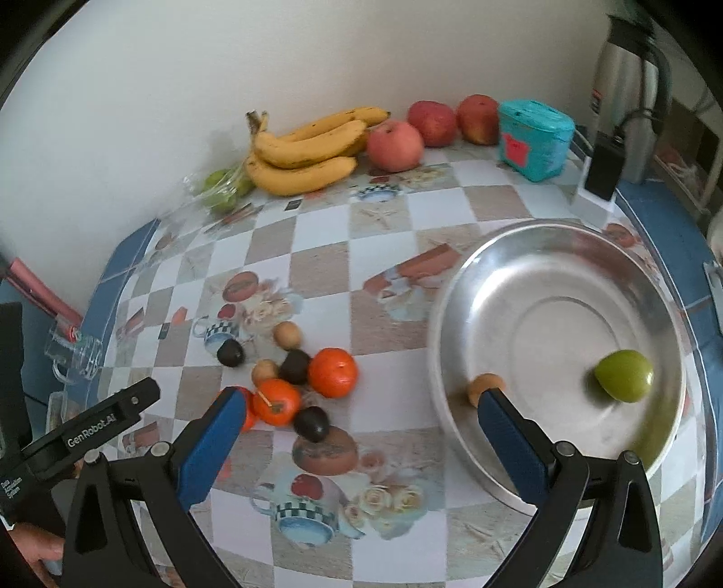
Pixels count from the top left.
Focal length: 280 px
<question>Checking: how far is pixel (x=184, y=324) from my camera right now, in centimetres? No need to be exact. Spell it out.</question>
<answer>Twenty-nine centimetres</answer>
<question>dist pixel (x=184, y=324) to pixel (x=233, y=238), in centimetres? No need to be exact. Spell it out.</question>
<answer>Thirteen centimetres</answer>
<question>Which is farther away in this picture, pixel (x=394, y=84) or pixel (x=133, y=199)?</question>
<answer>Pixel (x=133, y=199)</answer>
<question>depth check: pixel (x=337, y=377) beyond pixel (x=233, y=238)?</question>
<answer>No</answer>
<question>Please tell me the depth of pixel (x=198, y=511) as seen from the camera. Report lengths in centimetres. No need to be exact. Spell it out.</question>
<answer>Eighteen centimetres</answer>
